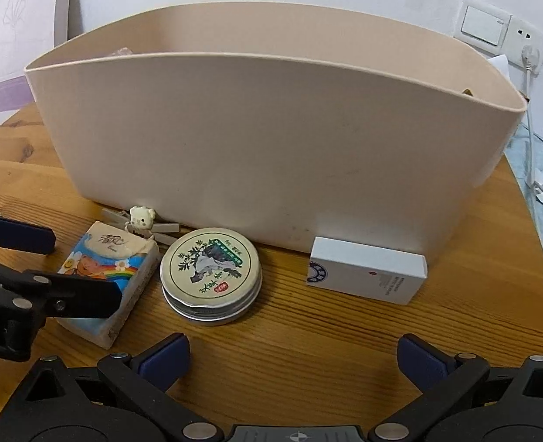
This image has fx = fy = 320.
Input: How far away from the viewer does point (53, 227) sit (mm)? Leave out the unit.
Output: 212
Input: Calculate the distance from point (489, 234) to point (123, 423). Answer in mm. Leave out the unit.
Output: 258
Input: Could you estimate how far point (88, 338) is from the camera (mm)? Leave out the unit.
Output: 141
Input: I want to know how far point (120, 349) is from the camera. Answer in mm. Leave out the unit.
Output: 148
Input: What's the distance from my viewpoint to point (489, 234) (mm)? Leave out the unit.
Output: 212
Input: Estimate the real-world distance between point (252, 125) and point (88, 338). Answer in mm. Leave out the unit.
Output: 131
